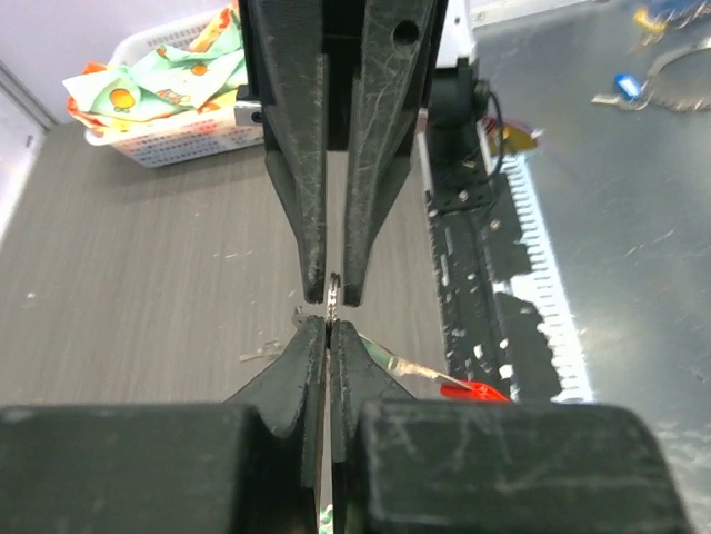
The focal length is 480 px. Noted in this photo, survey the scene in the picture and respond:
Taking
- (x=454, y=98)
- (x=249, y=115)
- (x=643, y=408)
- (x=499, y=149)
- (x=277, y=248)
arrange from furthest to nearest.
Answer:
(x=277, y=248) > (x=499, y=149) > (x=454, y=98) > (x=643, y=408) > (x=249, y=115)

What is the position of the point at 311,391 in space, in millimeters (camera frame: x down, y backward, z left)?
(24, -91, 8)

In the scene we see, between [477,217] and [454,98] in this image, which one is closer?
[454,98]

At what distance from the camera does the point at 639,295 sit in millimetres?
495

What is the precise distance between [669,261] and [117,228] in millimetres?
726

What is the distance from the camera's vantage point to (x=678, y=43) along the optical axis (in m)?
0.652

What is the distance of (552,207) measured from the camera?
56.9 cm

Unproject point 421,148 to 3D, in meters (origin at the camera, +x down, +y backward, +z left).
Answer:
(-0.160, -0.657, -0.089)

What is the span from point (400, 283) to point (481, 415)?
0.532 meters

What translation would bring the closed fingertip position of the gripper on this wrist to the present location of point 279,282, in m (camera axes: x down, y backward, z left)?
(0.000, -0.455, 0.087)

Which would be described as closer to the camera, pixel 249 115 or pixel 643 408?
pixel 249 115

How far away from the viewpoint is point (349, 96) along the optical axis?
7.03 inches

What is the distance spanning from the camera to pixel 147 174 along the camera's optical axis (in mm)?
771

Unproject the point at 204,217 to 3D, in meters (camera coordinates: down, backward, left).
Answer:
(-0.072, -0.691, 0.220)

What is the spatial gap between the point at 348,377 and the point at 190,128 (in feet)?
2.198

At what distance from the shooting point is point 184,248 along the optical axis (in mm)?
669

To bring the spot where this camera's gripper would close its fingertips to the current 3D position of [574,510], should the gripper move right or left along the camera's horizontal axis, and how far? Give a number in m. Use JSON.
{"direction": "right", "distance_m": 0.024}

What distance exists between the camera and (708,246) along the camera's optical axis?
505 millimetres

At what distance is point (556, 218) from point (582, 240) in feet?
0.131

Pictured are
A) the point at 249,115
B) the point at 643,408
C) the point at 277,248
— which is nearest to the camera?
the point at 249,115

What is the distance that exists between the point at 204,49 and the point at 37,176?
38.5 cm

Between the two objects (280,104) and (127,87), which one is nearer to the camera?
(280,104)

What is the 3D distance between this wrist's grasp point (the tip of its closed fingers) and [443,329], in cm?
39.2

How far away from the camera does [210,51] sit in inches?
31.21

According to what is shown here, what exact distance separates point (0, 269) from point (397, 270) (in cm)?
64.0

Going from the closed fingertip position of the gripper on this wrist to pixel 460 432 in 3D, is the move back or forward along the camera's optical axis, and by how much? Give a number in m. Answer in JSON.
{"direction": "back", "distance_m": 0.115}

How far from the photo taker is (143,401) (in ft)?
1.836
